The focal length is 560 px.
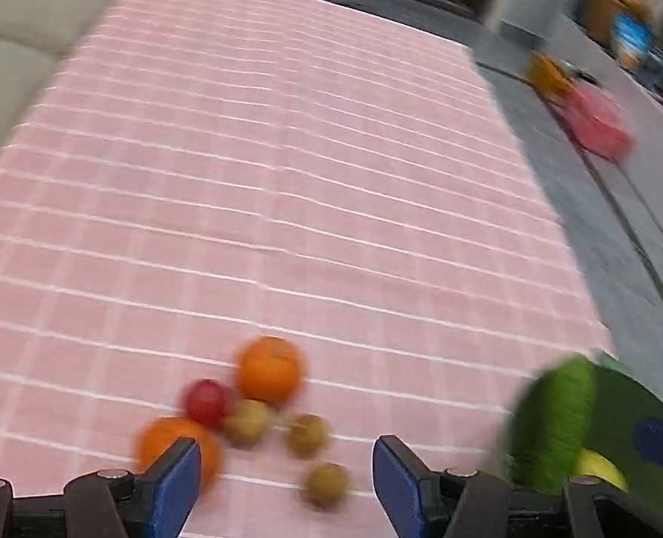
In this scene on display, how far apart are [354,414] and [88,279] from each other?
0.672 ft

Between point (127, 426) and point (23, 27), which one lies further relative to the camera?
point (23, 27)

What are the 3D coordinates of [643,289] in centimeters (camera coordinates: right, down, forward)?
(88.8, 4.1, 141.7)

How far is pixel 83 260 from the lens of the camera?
37.5cm

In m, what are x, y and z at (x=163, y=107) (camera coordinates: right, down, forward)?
(-0.170, -0.169, 0.545)

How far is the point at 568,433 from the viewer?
29.0 centimetres

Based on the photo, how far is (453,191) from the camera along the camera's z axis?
0.595 meters

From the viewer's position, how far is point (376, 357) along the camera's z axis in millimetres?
397

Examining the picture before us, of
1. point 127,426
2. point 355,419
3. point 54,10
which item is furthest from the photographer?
point 54,10

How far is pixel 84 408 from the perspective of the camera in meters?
0.299

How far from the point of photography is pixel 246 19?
783mm

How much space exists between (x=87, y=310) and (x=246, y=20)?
1.952 ft

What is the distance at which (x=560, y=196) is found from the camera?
63.80 inches

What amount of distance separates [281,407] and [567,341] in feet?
0.940

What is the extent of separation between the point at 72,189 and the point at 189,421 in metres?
0.246

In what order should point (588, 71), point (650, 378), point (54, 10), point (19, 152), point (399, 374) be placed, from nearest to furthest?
point (399, 374) < point (19, 152) < point (54, 10) < point (650, 378) < point (588, 71)

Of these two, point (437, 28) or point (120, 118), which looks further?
point (437, 28)

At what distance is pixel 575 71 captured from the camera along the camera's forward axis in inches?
86.90

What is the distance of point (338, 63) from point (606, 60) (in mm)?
1919

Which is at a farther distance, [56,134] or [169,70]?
[169,70]

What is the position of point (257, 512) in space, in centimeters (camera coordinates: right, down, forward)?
(-4.0, 13.5, 29.0)

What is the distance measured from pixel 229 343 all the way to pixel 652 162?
1.978 m

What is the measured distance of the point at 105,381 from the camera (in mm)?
315
